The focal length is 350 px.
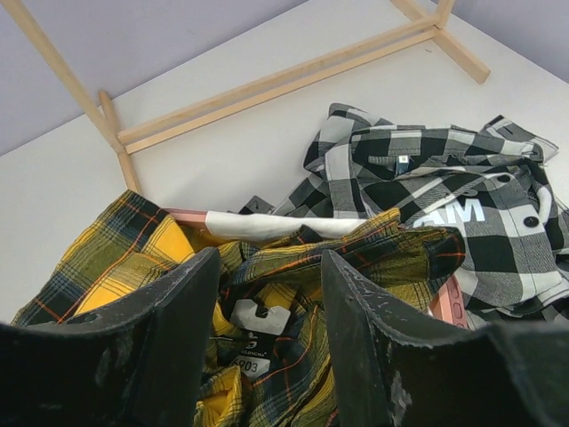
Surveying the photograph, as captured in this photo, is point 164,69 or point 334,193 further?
point 164,69

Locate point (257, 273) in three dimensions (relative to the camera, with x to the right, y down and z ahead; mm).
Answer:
(-19, 41, 247)

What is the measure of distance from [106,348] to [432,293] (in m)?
0.240

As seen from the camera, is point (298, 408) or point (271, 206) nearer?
point (298, 408)

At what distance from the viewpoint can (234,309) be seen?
0.286 metres

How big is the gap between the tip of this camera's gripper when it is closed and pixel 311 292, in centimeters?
14.8

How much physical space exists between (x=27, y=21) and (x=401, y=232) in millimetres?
410

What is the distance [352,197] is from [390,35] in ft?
1.285

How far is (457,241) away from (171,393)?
220 mm

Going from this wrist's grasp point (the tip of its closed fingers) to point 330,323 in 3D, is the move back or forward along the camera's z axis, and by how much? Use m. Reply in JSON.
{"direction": "back", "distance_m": 0.032}

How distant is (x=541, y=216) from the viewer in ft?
1.118

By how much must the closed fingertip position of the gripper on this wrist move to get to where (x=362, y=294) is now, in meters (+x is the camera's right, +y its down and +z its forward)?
(0.020, 0.003, -0.054)

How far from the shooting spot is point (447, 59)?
62.1 centimetres

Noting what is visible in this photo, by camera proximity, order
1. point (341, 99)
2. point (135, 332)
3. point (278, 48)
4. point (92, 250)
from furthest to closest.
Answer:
point (278, 48) > point (341, 99) > point (92, 250) > point (135, 332)

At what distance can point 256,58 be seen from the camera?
2.110 ft

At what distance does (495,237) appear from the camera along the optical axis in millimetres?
344

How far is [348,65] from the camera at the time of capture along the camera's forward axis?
2.010ft

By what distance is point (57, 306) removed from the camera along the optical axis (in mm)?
254

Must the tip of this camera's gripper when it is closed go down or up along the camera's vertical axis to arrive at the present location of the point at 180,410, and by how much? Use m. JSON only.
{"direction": "down", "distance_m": 0.034}

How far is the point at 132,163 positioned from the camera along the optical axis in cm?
54.2

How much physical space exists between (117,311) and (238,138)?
50.1 centimetres

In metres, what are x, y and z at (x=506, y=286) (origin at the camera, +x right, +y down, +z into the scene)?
(0.212, 0.068, 0.328)

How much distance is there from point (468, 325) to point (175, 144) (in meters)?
0.482

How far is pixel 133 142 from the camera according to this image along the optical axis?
53.9cm

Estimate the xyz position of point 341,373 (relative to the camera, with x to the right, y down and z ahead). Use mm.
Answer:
(16, 43, 95)

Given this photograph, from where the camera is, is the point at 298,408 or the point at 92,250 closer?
the point at 298,408

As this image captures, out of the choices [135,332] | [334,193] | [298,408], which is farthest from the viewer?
[334,193]
